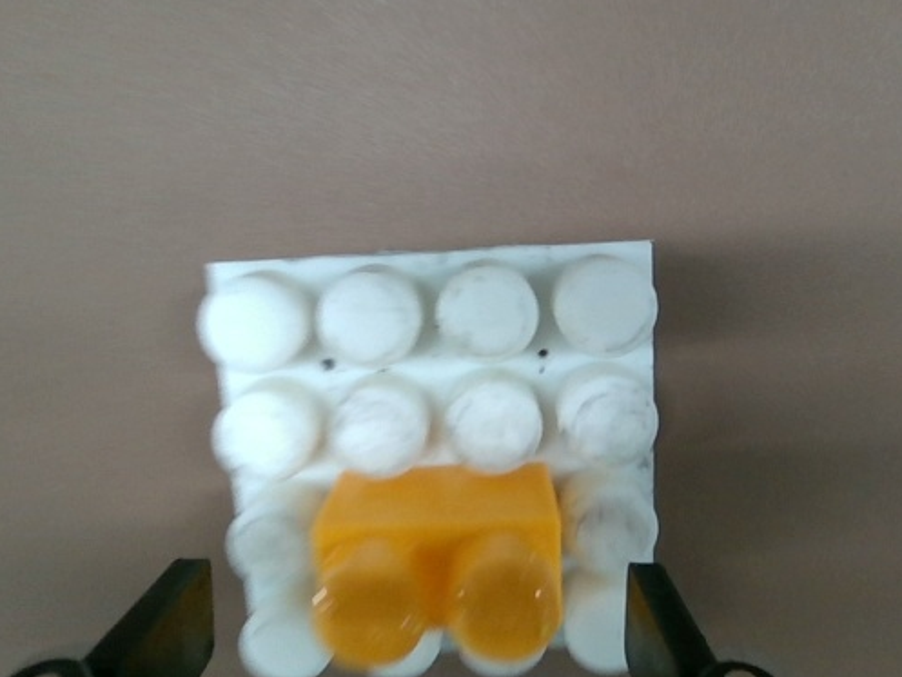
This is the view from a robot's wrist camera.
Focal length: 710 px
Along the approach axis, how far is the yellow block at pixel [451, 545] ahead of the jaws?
15 millimetres

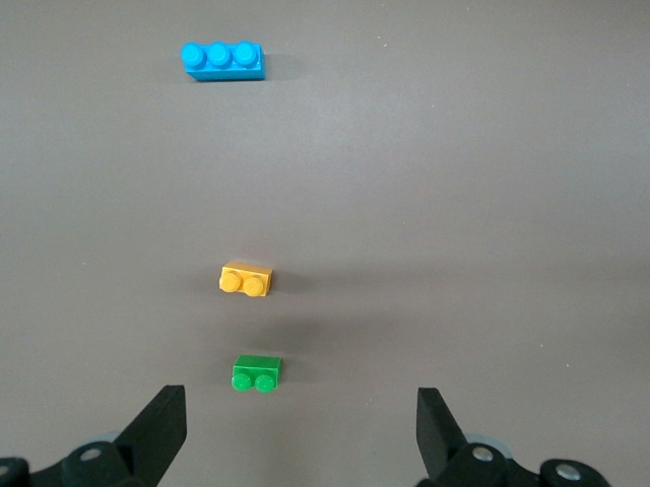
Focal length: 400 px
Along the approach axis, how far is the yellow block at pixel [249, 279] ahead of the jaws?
350 millimetres

